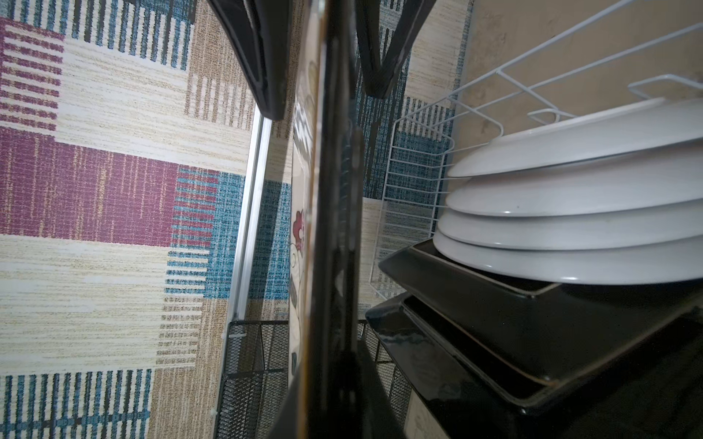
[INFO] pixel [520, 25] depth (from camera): 39.0 cm.
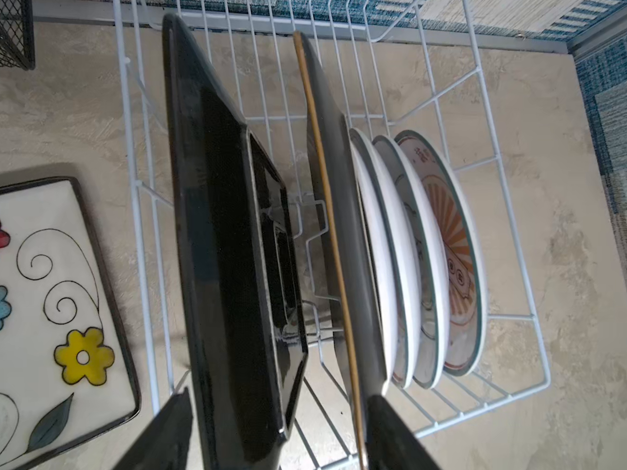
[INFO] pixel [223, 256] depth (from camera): 12.5 cm.
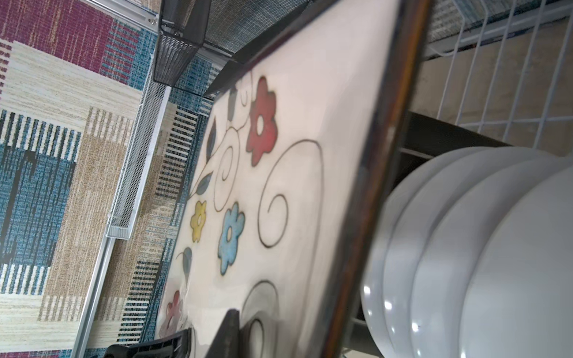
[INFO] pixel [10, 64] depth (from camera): 48.4 cm.
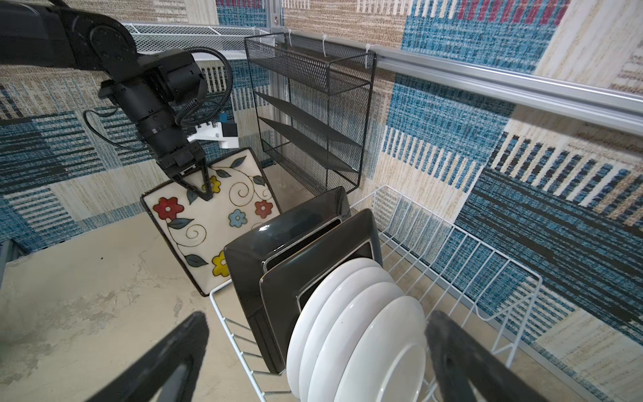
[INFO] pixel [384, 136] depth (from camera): 53.8 cm.
